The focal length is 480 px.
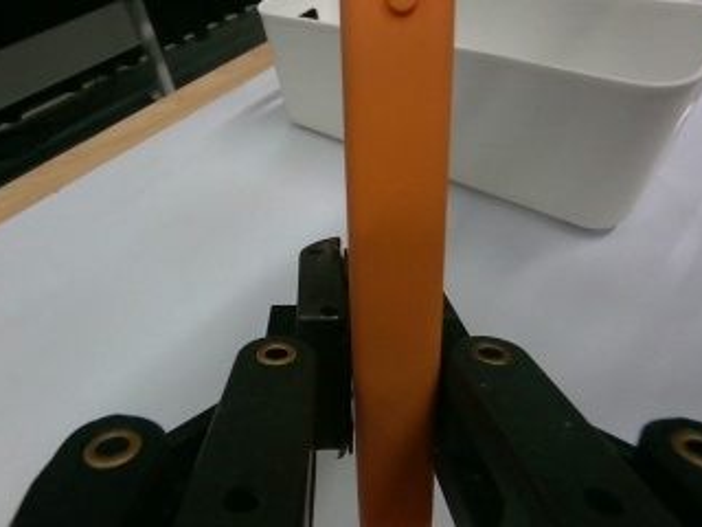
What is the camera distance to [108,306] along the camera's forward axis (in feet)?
0.90

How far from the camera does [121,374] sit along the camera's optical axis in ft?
0.79

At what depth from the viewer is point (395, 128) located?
0.06 m

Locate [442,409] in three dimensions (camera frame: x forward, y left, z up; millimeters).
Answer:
(79, -15, -24)

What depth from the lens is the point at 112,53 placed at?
1.54 m

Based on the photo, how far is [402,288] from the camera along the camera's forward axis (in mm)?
72

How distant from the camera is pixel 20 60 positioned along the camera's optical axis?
4.394ft

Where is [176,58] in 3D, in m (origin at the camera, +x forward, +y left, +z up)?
(2.064, 0.783, 0.921)

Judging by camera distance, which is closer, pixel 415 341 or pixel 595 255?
pixel 415 341

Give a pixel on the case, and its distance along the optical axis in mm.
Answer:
(395, 165), 66 mm

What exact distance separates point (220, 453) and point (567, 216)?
0.895 ft

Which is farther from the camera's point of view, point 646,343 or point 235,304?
point 235,304

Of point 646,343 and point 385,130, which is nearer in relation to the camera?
point 385,130

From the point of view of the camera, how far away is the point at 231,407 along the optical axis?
0.205 ft

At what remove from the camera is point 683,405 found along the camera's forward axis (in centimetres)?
21.4

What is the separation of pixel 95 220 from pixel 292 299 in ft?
0.57

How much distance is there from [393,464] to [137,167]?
36.4 centimetres

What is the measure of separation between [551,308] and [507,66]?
12.4cm
